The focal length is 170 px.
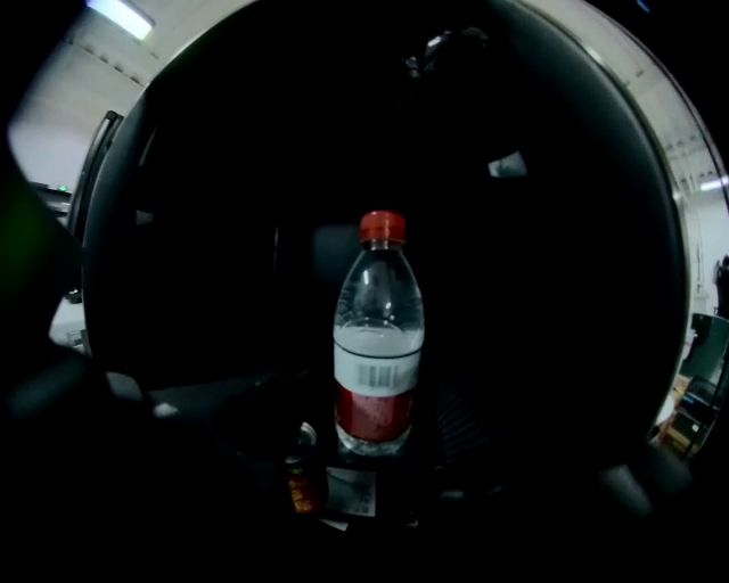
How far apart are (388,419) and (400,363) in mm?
38

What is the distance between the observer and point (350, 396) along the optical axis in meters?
0.092

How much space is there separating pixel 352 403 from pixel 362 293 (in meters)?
0.067

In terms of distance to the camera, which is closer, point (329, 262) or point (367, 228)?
point (367, 228)

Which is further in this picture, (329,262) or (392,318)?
(329,262)

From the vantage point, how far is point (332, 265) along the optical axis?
13.14 inches

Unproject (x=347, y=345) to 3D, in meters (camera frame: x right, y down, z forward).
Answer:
(-0.010, 0.033, 0.094)

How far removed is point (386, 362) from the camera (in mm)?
88

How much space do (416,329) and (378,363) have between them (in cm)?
2.8

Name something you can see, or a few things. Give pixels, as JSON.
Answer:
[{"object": "clear bottle", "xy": [378, 343]}, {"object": "small dark bottle", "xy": [302, 479]}]

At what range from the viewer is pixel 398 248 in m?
0.102

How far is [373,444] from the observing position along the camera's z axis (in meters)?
0.089

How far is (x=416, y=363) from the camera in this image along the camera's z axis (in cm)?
9.5

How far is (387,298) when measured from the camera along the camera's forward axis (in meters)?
0.096

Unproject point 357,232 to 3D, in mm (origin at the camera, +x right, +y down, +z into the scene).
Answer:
(-18, -104, 323)

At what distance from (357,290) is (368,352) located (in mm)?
35

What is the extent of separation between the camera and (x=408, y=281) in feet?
0.326
